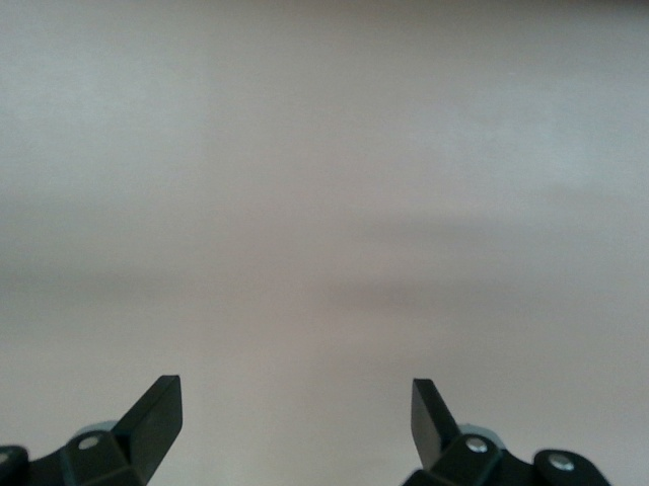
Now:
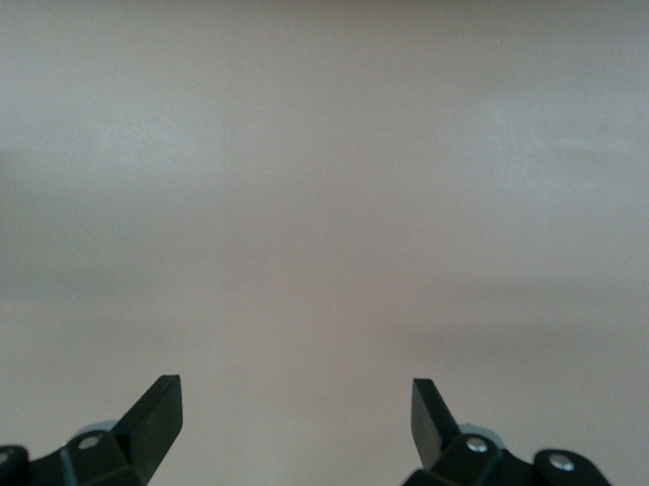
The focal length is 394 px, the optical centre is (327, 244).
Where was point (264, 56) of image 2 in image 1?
[253, 71]
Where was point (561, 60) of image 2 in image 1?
[570, 100]
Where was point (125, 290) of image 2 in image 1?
[86, 331]
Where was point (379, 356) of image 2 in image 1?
[367, 395]
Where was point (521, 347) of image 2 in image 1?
[505, 383]
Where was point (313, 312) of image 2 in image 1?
[301, 353]
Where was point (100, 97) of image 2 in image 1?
[49, 107]
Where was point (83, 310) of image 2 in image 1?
[35, 354]
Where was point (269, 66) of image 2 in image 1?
[259, 84]
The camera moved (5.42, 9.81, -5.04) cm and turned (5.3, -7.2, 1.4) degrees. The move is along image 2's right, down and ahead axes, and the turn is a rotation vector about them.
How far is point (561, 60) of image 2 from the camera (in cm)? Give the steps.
Same point in image 1: (570, 100)
Lens distortion: small
Corrected for the turn = (570, 100) rotated by (-5.3, 7.2, -1.4) degrees = (632, 122)
Parallax in x = 632 − 561 = 71 px
Pixels from centre = 632 − 327 = 305 px
Depth = (focal length × move right − pixels from centre × move ahead) ÷ parallax = (394 × 5.42 − 305 × (-5.04)) ÷ 71 = (2135.48 − (-1537.2)) ÷ 71 = 3672.68 ÷ 71 = 51.7 cm
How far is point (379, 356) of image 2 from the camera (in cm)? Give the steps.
Same point in image 1: (367, 395)
Lens distortion: small
Corrected for the turn = (367, 395) rotated by (-5.3, 7.2, -1.4) degrees = (425, 441)
Parallax in y = 441 − 356 = 85 px
Pixels from centre = 441 − 244 = 197 px
Depth = (focal length × move down − pixels from centre × move ahead) ÷ parallax = (394 × 9.81 − 197 × (-5.04)) ÷ 85 = (3865.14 − (-992.88)) ÷ 85 = 4858.02 ÷ 85 = 57.2 cm
